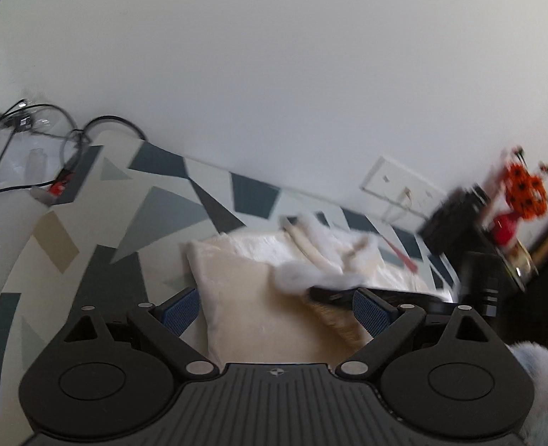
**Could you estimate how far the cream garment at pixel (240,298) is from the camera? Give it in inches.**
11.5 inches

**Could you estimate how far the spot at (418,160) is from the camera? Give it in inches.**
22.2 inches

**Could you estimate how far the plain white wall at pixel (275,99) is from the camera? Give it in inches.**
17.0 inches

**Could you estimate how far the white switch plate at pixel (399,186) is from the camera? Give it in inches.**
23.9 inches

**Could you estimate how far the sheet at pixel (133,206) is from the camera? Give it in inches.**
13.4 inches

**Could you estimate how far the spot at (400,76) is from the camera? Give it in inches.**
16.6 inches

**How far apart, point to point, are the white switch plate at pixel (399,186) and the sheet at pixel (133,206)? Give it in inches.**
22.7 inches

**The cream garment at pixel (240,298) is how far from the plain white wall at pixel (275,99)? Give it in inches.**
13.1 inches

